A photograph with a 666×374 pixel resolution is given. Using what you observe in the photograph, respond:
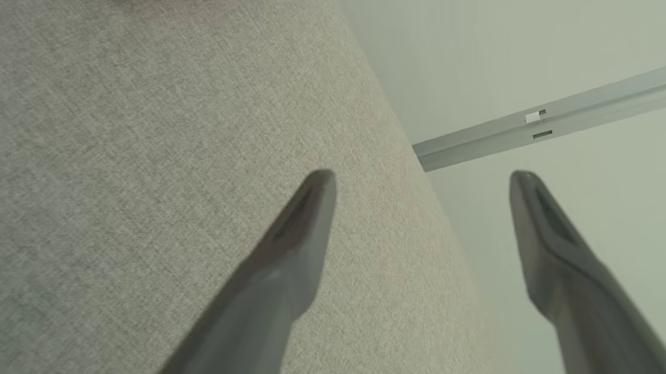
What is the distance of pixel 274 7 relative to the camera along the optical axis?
292 millimetres

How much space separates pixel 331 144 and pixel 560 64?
516 millimetres

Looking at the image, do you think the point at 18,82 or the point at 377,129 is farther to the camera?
the point at 377,129

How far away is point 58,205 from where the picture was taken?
0.523ft

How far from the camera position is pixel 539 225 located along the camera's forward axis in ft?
0.270

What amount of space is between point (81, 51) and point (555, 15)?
63.7 cm

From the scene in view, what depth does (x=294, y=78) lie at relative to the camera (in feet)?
0.952

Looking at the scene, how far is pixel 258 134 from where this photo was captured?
0.812ft

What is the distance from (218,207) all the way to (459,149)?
2.096 ft

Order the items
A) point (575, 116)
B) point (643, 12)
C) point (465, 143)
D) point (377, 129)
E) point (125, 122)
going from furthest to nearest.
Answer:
point (465, 143) → point (575, 116) → point (643, 12) → point (377, 129) → point (125, 122)

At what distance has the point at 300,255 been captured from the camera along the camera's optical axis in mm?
85

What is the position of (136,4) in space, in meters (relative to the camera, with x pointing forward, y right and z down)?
(0.200, -0.084, -0.080)

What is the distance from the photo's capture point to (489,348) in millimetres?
563

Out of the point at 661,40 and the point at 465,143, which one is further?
the point at 465,143

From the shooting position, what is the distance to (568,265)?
74 mm

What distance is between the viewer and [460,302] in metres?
0.493

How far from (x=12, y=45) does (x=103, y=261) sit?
78 millimetres

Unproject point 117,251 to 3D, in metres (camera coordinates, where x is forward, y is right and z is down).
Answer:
(0.173, -0.076, 0.023)

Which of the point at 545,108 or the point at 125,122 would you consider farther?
the point at 545,108

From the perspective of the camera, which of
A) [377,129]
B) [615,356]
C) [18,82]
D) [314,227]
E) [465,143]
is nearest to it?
[615,356]

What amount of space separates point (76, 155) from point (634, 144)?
75.0 cm

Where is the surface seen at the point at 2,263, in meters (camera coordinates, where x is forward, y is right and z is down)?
(0.144, -0.096, 0.022)

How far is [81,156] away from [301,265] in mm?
119
